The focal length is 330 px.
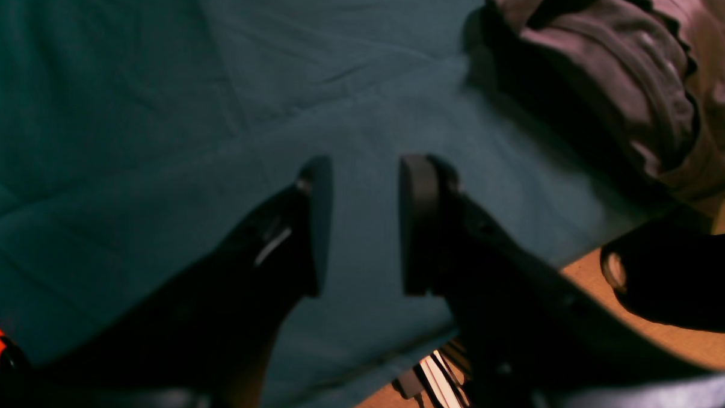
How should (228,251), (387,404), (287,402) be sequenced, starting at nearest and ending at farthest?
(228,251)
(287,402)
(387,404)

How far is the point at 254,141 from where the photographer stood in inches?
8.61

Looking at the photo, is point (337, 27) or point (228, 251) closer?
point (228, 251)

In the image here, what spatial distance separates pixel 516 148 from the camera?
0.228m

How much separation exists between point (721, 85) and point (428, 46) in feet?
0.685

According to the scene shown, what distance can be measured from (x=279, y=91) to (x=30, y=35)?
16.8 cm

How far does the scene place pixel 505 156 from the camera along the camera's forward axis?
8.92 inches

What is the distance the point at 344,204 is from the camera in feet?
0.707

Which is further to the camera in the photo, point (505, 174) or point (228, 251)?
point (505, 174)

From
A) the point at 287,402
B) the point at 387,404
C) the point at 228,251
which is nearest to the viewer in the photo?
the point at 228,251

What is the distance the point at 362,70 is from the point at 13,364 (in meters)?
0.276

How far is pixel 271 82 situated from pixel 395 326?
181 millimetres

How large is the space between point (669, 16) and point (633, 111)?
0.249ft

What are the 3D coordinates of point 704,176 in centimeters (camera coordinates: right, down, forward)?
(24.5, -2.0, 22.0)

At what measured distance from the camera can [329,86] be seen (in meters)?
0.227

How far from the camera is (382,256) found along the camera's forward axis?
21.2 cm

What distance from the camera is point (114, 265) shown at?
20.3 centimetres

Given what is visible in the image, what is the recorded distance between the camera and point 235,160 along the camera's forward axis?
216mm

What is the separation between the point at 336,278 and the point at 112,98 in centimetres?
18.6

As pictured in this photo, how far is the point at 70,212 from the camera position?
0.206 metres

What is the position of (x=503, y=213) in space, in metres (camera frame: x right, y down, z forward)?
(0.097, 0.006, 0.220)

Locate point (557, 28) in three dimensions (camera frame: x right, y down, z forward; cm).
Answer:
(13.6, -12.2, 22.2)

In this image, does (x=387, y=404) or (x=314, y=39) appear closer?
(x=314, y=39)
